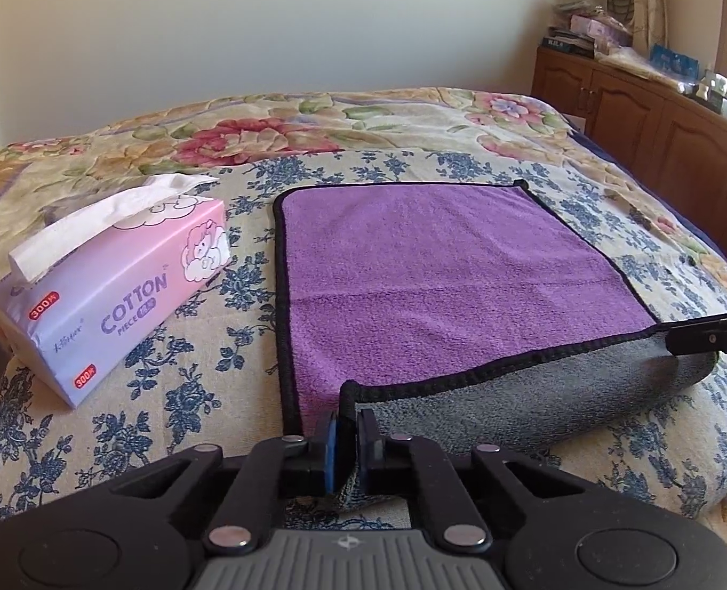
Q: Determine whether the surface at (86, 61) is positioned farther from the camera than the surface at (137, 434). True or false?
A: true
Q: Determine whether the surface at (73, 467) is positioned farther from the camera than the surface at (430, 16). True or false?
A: false
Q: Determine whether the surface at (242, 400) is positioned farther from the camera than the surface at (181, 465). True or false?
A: true
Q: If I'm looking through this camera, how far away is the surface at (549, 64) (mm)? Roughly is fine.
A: about 1447 mm
